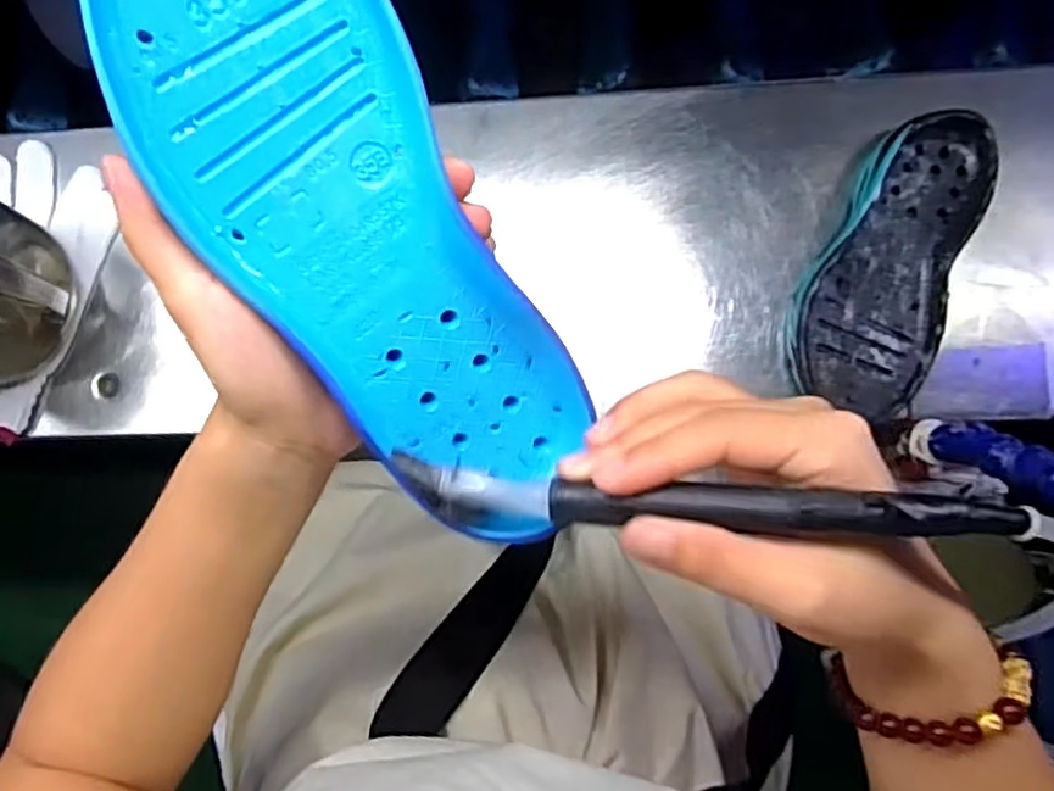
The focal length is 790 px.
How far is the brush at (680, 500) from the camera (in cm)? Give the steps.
Opposite edges: (411, 496), (1029, 528)
Actual span across the line of sight ≈ 18.6 cm
Span in pixels = √((1029 - 411)² + (528 - 496)²) = 619 px
Distance from the camera = focal length · actual span / span in pixels = 790 · 18.6 / 619 = 23.7 cm
